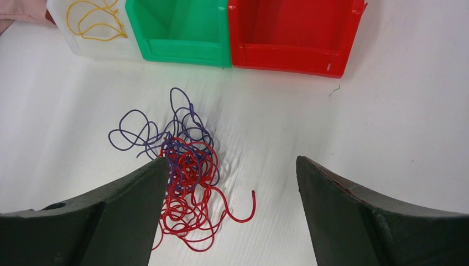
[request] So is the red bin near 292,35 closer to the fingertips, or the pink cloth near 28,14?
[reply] the red bin
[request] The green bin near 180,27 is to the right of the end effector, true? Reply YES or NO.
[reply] NO
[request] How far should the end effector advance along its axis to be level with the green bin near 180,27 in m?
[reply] 0.243 m
